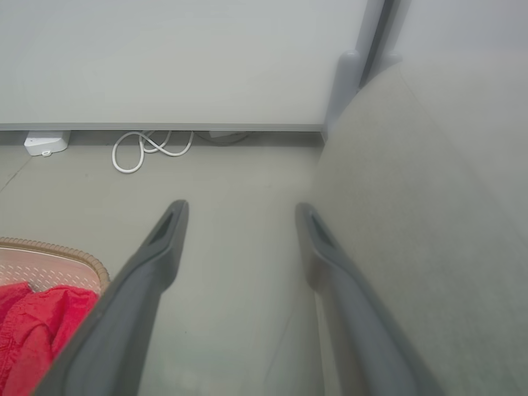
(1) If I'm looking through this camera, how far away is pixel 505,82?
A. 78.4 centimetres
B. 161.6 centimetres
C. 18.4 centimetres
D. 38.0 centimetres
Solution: C.
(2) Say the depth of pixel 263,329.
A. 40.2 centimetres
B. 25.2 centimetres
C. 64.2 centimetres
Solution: A.
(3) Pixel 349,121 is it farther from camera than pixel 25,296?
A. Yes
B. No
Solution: B.
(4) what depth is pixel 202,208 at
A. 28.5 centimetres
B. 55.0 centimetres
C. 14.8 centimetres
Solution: B.
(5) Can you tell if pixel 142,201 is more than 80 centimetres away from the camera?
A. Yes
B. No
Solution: B.
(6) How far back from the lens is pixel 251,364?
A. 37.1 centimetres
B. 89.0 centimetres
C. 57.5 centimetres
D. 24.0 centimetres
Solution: A.
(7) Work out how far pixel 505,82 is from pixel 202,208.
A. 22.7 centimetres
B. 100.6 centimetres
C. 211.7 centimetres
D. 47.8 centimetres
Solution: D.
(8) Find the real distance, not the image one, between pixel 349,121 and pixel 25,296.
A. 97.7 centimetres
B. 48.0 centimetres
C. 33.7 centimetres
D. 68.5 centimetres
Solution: B.
